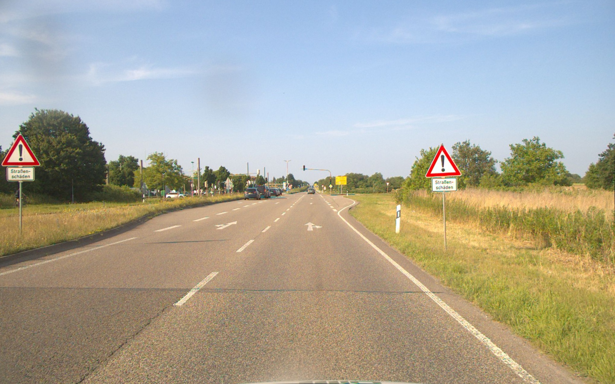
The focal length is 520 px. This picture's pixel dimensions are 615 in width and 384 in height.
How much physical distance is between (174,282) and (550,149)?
233ft

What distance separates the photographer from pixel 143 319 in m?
5.89

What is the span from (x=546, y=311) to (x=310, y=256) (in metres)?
6.32

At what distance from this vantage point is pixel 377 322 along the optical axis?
594 cm

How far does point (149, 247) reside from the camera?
13.0 m

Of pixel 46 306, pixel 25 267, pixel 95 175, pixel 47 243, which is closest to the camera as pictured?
pixel 46 306

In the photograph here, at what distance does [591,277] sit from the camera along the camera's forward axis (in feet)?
30.1

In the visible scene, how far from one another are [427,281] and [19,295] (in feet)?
20.1

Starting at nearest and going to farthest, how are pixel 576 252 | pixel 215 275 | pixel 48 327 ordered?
pixel 48 327 → pixel 215 275 → pixel 576 252

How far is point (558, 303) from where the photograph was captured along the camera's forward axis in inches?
237

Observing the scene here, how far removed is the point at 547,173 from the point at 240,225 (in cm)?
5931

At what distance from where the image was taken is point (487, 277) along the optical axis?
315 inches

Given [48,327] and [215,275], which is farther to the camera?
[215,275]

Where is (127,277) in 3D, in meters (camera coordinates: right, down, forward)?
(-3.07, 1.40, 8.57)

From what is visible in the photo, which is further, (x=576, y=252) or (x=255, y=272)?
(x=576, y=252)

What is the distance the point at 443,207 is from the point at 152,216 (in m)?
15.3

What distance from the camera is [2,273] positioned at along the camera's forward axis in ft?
29.3

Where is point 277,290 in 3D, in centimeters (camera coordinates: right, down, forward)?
(-51, 143, 762)

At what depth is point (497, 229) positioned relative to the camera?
18.9m

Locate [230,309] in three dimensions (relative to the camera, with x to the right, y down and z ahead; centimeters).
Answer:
(-102, 143, 647)

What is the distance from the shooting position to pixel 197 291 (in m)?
7.57

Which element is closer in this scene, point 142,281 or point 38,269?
point 142,281

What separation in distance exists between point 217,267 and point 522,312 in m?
5.71
